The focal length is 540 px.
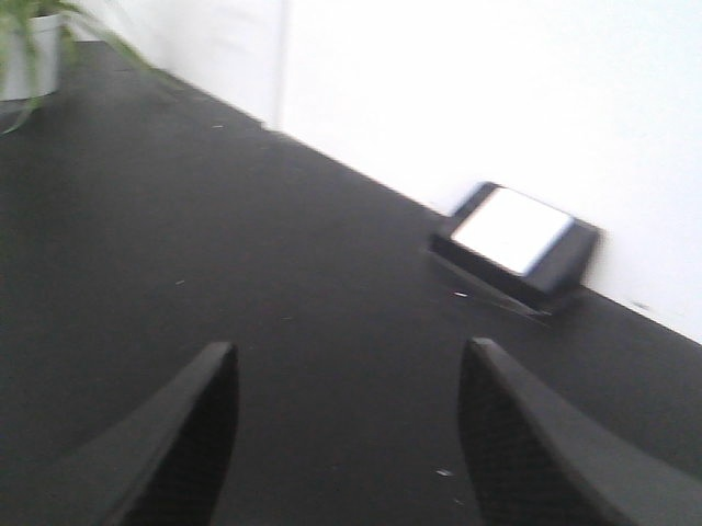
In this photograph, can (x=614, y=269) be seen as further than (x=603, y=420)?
Yes

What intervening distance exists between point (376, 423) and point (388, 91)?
470 millimetres

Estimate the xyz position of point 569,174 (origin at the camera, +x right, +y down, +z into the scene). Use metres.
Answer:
(0.229, -0.075, 0.563)

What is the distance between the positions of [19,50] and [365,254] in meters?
0.66

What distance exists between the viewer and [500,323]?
0.51 metres

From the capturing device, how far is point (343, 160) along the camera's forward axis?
32.34 inches

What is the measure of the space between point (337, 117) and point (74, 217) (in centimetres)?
39.0

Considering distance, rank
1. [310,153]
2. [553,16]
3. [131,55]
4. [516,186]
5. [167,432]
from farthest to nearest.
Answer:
1. [131,55]
2. [310,153]
3. [516,186]
4. [553,16]
5. [167,432]

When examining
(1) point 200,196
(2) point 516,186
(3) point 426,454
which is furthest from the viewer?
(1) point 200,196

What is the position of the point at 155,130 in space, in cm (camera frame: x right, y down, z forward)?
(-30.7, -18.2, 85.0)

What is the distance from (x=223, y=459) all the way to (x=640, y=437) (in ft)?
1.30

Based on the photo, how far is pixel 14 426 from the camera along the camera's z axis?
358 mm

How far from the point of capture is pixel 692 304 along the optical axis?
50.7 cm

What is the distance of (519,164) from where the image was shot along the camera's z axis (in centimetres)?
60.4

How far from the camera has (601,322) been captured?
1.726ft

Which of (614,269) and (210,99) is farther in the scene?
(210,99)

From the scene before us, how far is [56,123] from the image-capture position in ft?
2.72

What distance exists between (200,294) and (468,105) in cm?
37.2

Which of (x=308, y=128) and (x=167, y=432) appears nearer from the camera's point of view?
(x=167, y=432)

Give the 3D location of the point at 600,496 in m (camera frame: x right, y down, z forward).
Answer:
(0.030, 0.030, 0.065)

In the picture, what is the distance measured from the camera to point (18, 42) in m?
0.82

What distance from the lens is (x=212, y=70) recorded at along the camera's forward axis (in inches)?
40.93

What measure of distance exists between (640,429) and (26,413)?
0.44 metres
